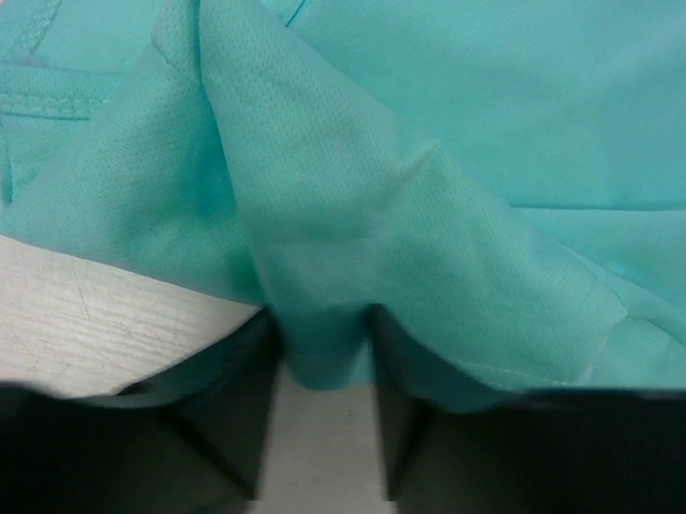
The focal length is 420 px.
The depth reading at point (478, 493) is 4.5 cm.
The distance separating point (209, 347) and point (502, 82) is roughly 13.9 cm.
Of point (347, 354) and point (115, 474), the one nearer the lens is point (115, 474).
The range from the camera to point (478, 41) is 15.4 cm.
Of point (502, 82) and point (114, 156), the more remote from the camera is point (502, 82).
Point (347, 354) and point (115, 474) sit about 11.0 cm from each other.
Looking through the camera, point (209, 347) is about 10.0 cm away.
